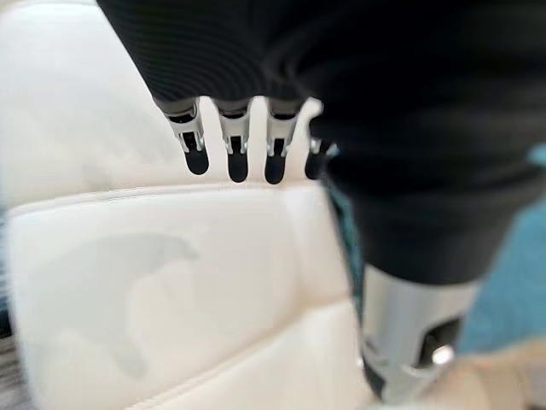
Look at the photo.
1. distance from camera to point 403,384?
approx. 0.072 meters
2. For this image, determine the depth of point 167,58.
approx. 0.066 meters
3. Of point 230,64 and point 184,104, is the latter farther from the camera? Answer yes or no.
yes
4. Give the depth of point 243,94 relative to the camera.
approx. 0.078 meters
